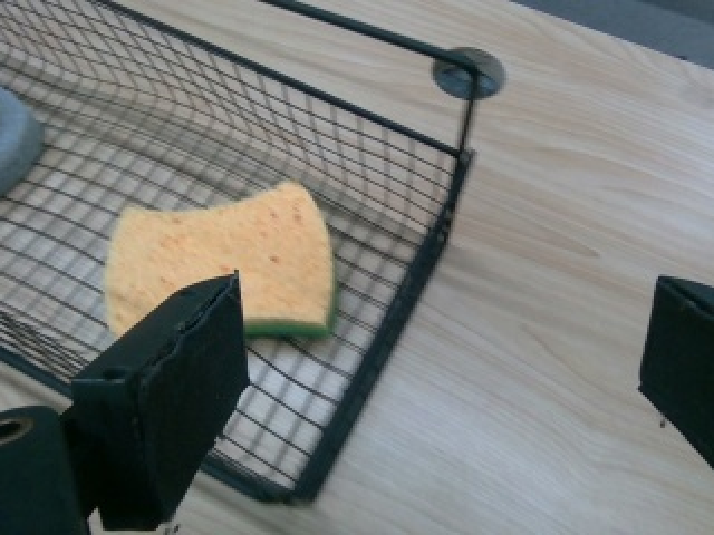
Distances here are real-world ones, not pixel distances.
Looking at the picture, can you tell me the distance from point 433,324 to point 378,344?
3.2 cm

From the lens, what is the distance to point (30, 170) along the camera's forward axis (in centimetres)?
28.6

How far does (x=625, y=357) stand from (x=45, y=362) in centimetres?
27.1

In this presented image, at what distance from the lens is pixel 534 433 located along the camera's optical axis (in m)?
0.21

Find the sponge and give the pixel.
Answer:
[224,268]

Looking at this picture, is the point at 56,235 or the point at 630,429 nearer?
the point at 630,429

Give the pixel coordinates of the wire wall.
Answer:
[398,324]

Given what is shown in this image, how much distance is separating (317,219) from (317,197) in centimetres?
4.2

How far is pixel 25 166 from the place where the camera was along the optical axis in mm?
279

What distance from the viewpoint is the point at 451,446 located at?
21.1 cm

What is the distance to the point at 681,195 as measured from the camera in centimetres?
26.7

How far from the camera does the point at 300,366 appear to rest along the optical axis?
0.749 ft

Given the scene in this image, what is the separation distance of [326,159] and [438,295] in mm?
103

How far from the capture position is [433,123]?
0.29 m

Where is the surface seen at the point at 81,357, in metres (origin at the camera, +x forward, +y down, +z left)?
(0.233, 0.042, 0.126)

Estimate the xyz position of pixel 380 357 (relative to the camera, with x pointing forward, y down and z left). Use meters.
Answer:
(0.227, 0.042, -0.012)

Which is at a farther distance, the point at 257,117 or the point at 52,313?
the point at 257,117

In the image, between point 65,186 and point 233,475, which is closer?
point 233,475

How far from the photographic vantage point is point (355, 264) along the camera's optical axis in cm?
25.2
